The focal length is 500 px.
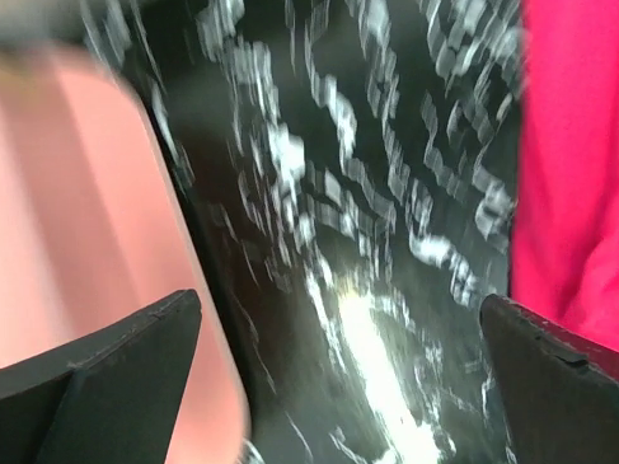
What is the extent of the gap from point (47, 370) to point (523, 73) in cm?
37.9

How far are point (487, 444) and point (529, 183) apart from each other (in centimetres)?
20.4

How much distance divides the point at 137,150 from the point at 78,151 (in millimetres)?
53

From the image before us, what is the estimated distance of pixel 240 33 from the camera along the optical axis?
1.385 ft

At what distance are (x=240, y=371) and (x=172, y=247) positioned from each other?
0.386 feet

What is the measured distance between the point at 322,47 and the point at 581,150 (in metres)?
0.218

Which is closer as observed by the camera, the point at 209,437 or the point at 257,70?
the point at 209,437

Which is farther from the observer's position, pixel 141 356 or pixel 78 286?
pixel 78 286

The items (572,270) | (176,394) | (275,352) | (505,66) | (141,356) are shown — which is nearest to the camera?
(141,356)

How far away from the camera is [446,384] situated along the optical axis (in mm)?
379

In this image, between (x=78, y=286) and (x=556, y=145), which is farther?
(x=78, y=286)

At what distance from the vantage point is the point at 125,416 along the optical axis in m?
0.102

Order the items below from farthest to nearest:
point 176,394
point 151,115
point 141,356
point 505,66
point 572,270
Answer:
point 151,115 → point 505,66 → point 572,270 → point 176,394 → point 141,356

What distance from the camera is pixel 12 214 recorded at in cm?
24.4

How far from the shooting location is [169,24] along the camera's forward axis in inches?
17.18

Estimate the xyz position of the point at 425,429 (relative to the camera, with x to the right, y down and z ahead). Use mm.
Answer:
(91, 156, 382)

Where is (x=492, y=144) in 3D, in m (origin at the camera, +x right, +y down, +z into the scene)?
(0.142, -0.068, 0.375)

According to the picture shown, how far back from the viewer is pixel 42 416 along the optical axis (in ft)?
0.248

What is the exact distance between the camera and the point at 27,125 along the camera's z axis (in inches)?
16.94

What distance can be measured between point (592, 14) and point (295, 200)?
266mm

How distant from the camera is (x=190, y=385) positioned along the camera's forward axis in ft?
1.292

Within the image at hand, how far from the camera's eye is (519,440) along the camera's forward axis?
0.381 feet

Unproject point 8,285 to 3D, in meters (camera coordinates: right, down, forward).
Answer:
(-0.141, 0.025, 0.242)
